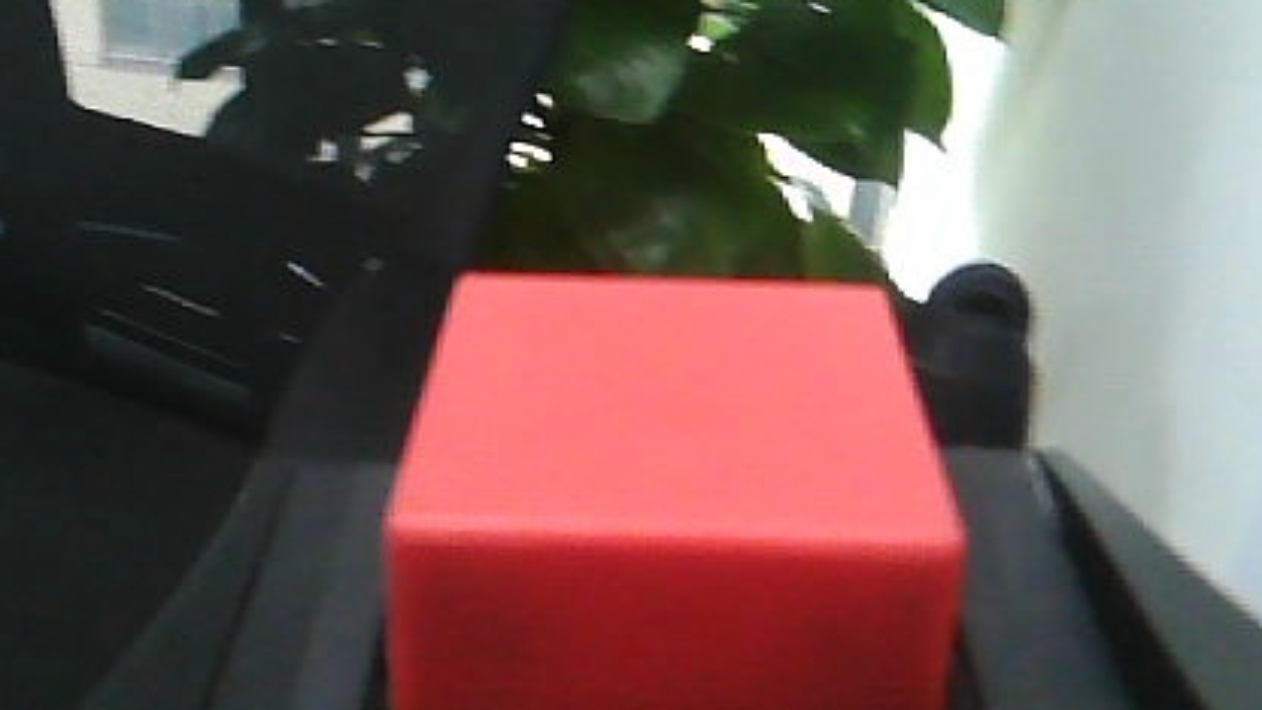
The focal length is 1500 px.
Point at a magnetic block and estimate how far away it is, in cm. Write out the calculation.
Position in the image: (681, 544)
Edge pixels: (389, 600), (957, 600)
Size in pixels = 957 - 389 = 568 px
Actual size ≈ 3.0 cm
Depth = focal length * actual size / size in pixels = 1500 * 3.0 / 568 = 7.9 cm
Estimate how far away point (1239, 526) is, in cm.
77.9
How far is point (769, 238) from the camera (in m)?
1.051
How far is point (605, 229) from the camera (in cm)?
95.1
